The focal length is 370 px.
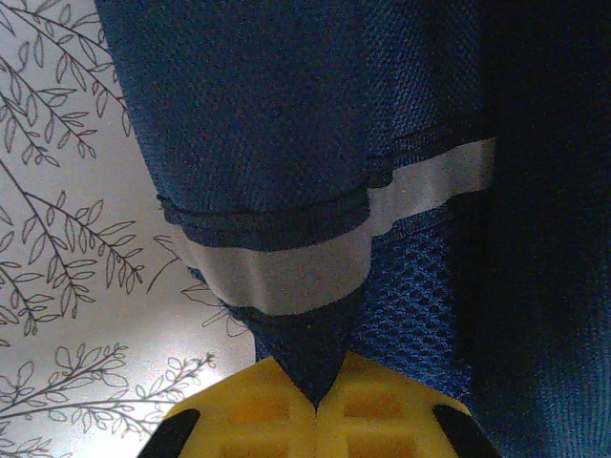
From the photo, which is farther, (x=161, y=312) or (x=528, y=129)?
(x=161, y=312)

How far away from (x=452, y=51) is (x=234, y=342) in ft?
0.323

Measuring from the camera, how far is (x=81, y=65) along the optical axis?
0.086 meters

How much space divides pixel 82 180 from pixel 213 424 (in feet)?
0.213

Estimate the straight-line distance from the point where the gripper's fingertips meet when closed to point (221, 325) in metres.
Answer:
0.036

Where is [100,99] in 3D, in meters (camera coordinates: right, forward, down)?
(-0.051, 0.089, -0.032)

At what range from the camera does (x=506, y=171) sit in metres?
0.077

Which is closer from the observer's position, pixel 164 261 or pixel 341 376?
pixel 341 376

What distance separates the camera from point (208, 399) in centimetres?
6.7

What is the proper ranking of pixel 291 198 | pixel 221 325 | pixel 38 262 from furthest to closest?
pixel 221 325
pixel 38 262
pixel 291 198

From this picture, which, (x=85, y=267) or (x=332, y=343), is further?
(x=85, y=267)

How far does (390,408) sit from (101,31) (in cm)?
10.6

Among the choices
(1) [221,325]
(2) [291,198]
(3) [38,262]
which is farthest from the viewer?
(1) [221,325]

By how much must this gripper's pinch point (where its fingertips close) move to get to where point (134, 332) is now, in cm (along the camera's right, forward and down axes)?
(-4.9, 0.5, -0.7)

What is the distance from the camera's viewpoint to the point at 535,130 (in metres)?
0.070

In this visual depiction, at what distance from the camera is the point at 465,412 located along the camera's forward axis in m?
0.062

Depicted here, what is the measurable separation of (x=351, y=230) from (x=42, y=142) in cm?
7.3

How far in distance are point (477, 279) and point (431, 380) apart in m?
0.029

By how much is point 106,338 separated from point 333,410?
0.064m

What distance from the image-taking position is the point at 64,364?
0.295 ft

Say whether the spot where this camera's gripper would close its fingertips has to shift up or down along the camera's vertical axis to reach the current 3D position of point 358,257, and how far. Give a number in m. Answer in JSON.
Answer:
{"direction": "up", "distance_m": 0.030}

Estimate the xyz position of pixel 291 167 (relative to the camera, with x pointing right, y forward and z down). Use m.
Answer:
(-0.003, 0.056, -0.009)

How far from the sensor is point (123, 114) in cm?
9.3

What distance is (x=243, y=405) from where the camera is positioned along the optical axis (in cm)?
7.1

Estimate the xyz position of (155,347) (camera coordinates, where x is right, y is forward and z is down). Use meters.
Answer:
(-0.043, 0.103, 0.033)

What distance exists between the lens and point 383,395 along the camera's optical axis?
7.1 cm

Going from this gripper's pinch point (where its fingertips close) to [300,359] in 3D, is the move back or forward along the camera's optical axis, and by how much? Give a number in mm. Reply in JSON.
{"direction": "back", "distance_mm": 24}
